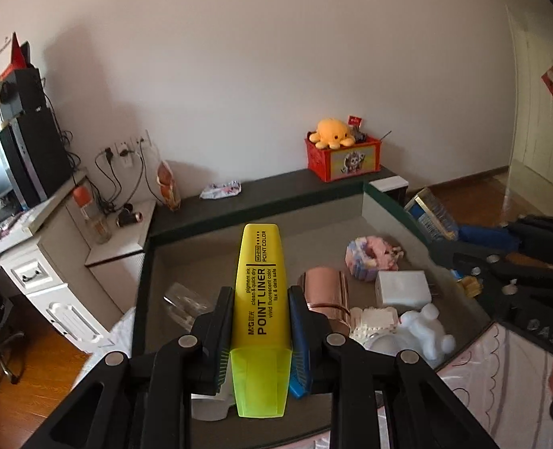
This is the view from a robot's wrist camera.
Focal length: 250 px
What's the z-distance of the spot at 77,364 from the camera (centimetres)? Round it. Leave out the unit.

79

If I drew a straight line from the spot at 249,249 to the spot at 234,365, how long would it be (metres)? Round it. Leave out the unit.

0.06

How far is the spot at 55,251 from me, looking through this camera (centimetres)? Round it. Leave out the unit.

60

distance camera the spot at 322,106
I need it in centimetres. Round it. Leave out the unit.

113

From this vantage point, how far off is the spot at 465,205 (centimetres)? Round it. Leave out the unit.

152

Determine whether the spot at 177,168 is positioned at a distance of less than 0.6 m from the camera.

no

